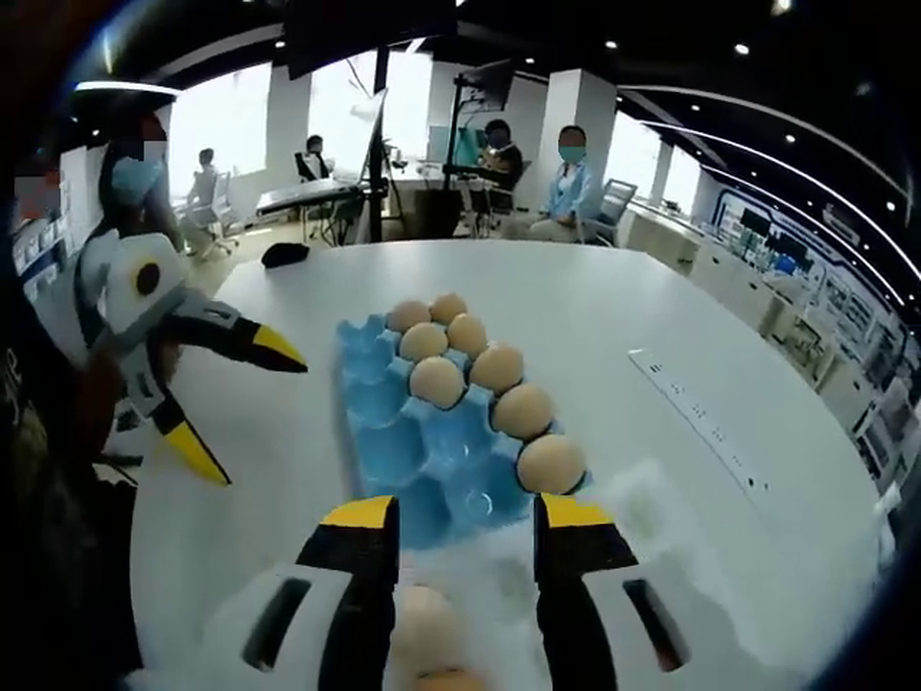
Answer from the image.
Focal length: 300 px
Query: In this image, is the tan egg at pixel (497, 370) narrower than 6.3cm? Yes or no?
Result: yes
Query: How far away does the tan egg at pixel (497, 370) sit from the point where this was shot in cm?
Result: about 23.6cm
Query: Compare the depth of the blue egg tray and the white power strip; which is closer to the camera?
Result: the blue egg tray
